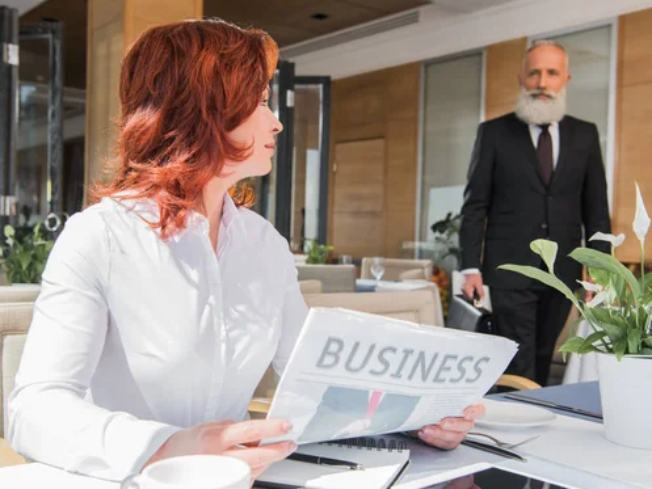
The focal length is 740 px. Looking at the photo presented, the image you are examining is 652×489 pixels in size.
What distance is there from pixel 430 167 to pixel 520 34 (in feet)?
5.16

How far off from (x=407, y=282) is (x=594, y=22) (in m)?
2.97

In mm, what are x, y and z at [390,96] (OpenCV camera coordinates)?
(679, -1569, 7860)

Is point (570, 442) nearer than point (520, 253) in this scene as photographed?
Yes

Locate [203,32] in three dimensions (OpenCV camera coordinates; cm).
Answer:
(-18, -32, 109)

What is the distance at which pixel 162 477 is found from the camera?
1.98 feet

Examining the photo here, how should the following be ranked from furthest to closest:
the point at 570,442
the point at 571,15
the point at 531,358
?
the point at 571,15 → the point at 531,358 → the point at 570,442

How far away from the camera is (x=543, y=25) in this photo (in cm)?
637

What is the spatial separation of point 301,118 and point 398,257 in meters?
1.96

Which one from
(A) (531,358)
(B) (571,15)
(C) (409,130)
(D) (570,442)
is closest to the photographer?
(D) (570,442)

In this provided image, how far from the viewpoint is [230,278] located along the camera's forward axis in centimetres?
113

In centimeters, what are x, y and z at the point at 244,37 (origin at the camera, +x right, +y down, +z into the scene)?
(-12, -32, 113)

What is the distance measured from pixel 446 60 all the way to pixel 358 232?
2.11 metres

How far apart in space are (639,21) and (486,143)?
3818mm

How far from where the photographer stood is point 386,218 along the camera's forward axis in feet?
26.0

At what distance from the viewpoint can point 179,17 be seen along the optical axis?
15.7ft

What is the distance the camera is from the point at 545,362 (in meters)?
2.74

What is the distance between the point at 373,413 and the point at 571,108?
19.6 feet

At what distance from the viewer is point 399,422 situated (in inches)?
35.1

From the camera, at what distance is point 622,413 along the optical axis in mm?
1002

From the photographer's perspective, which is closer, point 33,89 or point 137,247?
point 137,247

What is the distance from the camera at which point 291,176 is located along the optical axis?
644cm

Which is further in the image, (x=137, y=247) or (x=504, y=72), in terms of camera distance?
(x=504, y=72)
